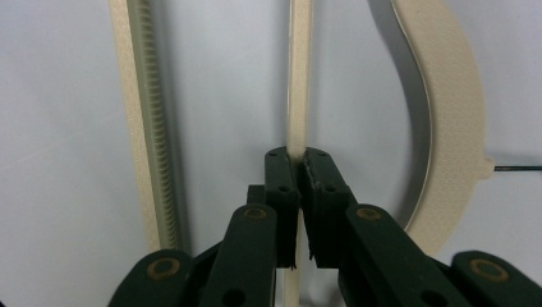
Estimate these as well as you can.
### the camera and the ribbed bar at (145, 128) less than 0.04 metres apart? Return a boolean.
false

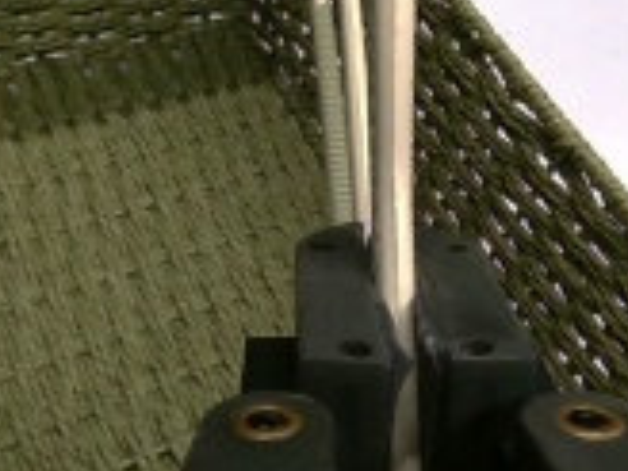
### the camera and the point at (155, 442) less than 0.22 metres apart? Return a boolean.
false

